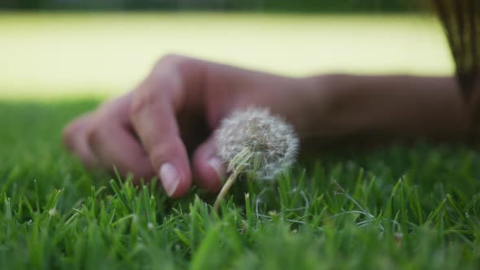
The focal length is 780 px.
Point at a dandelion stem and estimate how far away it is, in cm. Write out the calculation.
Position in the image: (224, 189)
Edge pixels: (214, 208), (236, 170)
Size in the image = sqrt((236 - 214)^2 + (208 - 170)^2) = 44 px
Real size ≈ 2.3 cm
Depth = focal length * real size / size in the image = 780 * 2.3 / 44 = 40.8 cm
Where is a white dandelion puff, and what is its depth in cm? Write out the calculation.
Position in the image: (255, 145)
Edge pixels: (221, 158), (294, 130)
Size in the image = sqrt((294 - 221)^2 + (158 - 130)^2) = 78 px
Real size ≈ 4.1 cm
Depth = focal length * real size / size in the image = 780 * 4.1 / 78 = 41.0 cm
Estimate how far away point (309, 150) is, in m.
0.592
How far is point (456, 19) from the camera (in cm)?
51.7
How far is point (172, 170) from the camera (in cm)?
42.6
